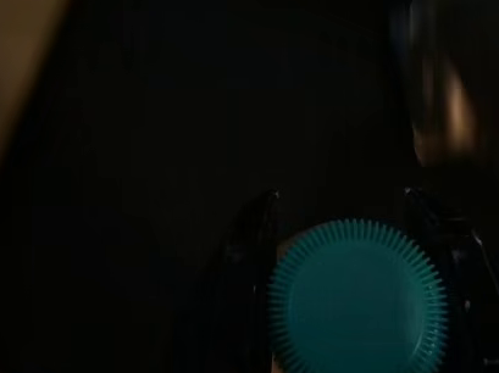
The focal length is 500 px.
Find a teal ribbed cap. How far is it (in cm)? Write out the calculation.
Location: (356, 315)
Endpoints: (270, 316), (445, 316)
Apparent span = 445 - 270 = 175 px
True span ≈ 2.7 cm
Depth = focal length · true span / apparent span = 500 · 2.7 / 175 = 7.7 cm
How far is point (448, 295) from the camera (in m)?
0.078
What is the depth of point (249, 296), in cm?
7.9
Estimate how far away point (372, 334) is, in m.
0.075
